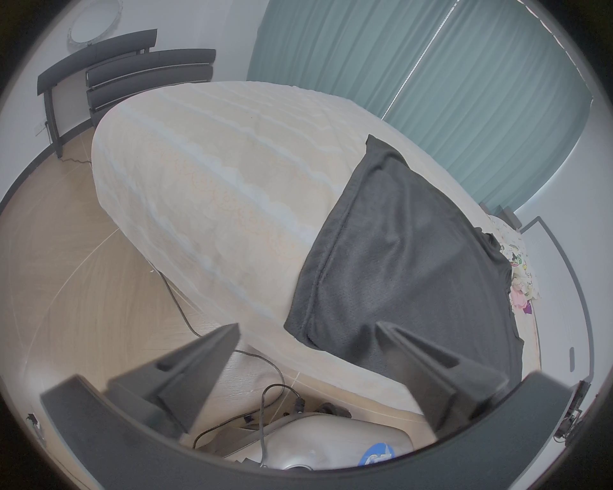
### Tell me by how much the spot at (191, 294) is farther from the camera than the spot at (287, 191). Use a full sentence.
The difference in camera distance, the spot at (191, 294) minus the spot at (287, 191), is 51 mm.

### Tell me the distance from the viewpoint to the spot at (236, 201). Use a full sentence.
From the lens, the spot at (236, 201) is about 121 mm away.

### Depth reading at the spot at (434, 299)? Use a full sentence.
The range from the camera to the spot at (434, 299) is 129 mm.

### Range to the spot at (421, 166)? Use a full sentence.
The distance from the camera to the spot at (421, 166) is 474 mm.

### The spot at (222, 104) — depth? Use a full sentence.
From the lens, the spot at (222, 104) is about 211 mm away.

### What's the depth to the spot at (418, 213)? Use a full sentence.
The spot at (418, 213) is at a depth of 194 mm.

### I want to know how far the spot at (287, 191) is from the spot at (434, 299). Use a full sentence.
The Euclidean distance from the spot at (287, 191) to the spot at (434, 299) measures 169 mm.

